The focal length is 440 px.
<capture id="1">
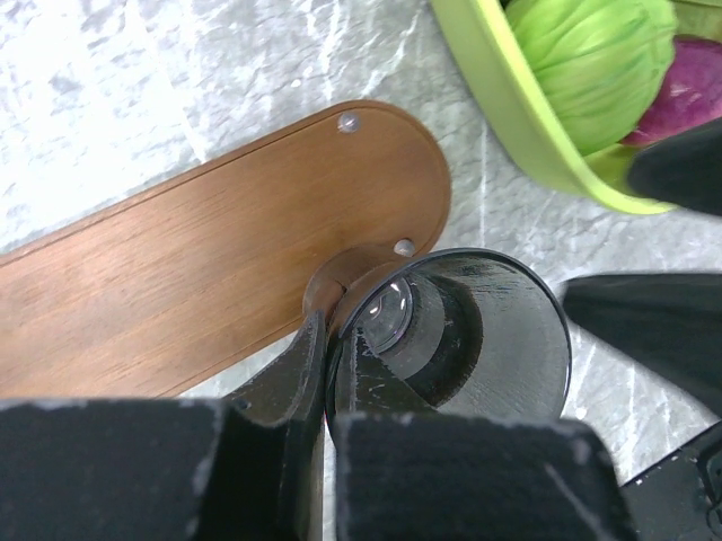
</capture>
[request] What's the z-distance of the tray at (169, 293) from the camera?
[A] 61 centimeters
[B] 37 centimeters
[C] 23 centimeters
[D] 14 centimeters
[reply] [C]
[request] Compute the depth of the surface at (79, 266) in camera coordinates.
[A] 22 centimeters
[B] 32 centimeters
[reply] [A]
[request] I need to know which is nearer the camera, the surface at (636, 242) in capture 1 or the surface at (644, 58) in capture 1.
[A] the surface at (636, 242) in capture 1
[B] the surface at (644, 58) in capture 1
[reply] [B]
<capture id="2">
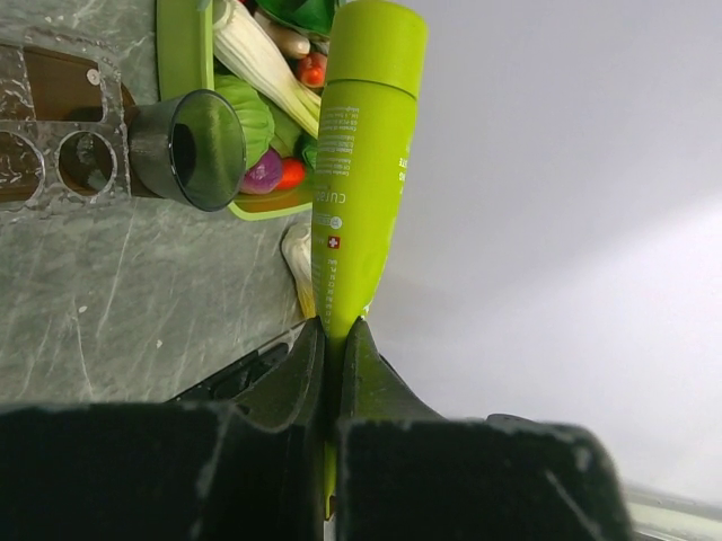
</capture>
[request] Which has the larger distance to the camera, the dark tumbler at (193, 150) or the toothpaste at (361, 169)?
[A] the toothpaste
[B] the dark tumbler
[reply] [B]
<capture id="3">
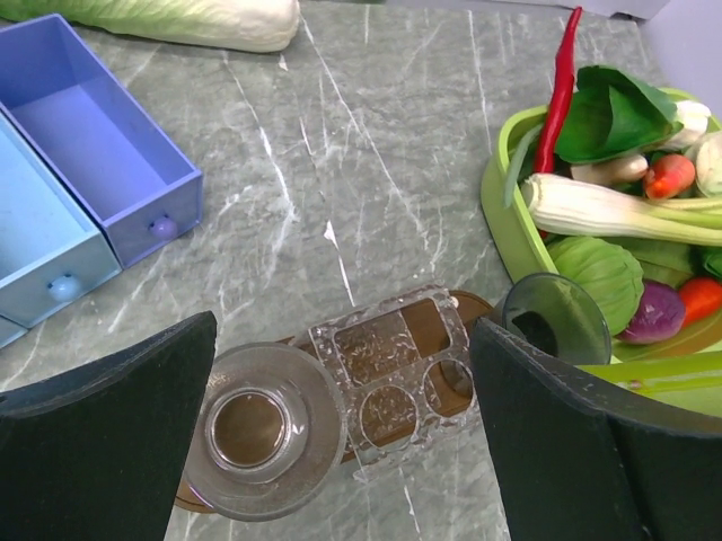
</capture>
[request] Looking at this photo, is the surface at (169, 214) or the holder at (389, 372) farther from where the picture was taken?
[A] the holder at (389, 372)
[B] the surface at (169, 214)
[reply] [B]
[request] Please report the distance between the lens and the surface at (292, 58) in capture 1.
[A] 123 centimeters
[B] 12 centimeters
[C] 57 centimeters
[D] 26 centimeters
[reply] [D]
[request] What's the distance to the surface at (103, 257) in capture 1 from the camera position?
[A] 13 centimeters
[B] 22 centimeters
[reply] [B]
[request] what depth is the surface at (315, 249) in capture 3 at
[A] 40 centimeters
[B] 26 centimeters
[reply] [A]
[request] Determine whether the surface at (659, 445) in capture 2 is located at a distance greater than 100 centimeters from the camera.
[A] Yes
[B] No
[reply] [B]
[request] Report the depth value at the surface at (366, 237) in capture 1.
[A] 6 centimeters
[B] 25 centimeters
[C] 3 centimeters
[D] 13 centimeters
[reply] [B]
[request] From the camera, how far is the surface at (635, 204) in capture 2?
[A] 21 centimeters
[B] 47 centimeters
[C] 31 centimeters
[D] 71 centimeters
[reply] [D]
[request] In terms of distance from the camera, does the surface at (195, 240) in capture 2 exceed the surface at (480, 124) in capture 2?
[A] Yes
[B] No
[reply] [B]
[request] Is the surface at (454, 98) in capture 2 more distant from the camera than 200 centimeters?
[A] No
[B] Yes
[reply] [A]
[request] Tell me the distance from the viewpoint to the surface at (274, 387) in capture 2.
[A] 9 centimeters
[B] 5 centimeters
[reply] [A]
